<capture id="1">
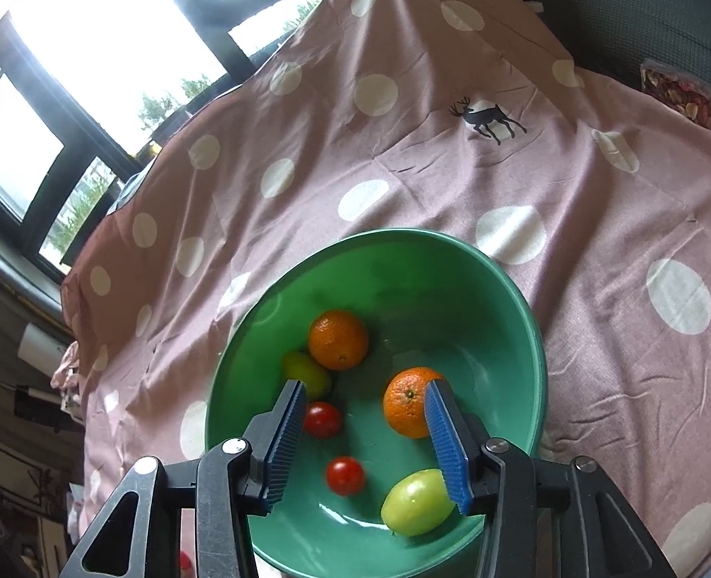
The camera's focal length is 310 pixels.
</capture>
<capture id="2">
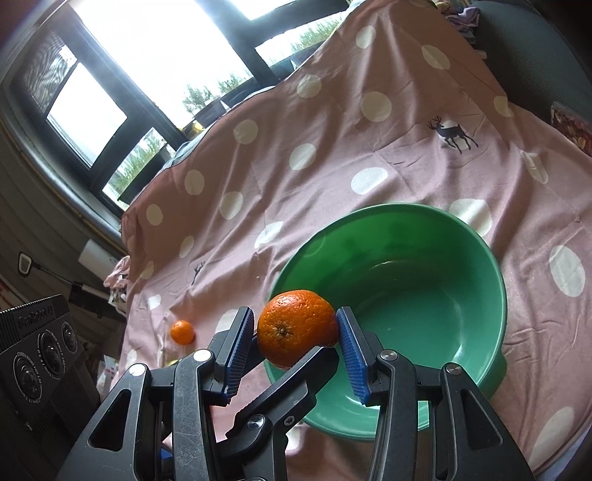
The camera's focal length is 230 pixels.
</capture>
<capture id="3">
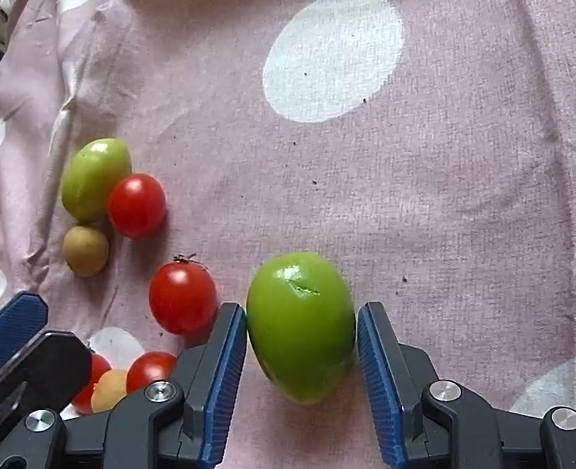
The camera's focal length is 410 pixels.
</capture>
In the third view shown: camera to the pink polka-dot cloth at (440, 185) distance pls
131 mm
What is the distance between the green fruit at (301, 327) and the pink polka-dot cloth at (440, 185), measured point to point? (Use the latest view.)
66 mm
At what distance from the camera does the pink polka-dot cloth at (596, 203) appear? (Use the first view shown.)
214 mm
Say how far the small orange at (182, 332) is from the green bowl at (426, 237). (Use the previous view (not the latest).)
397 mm
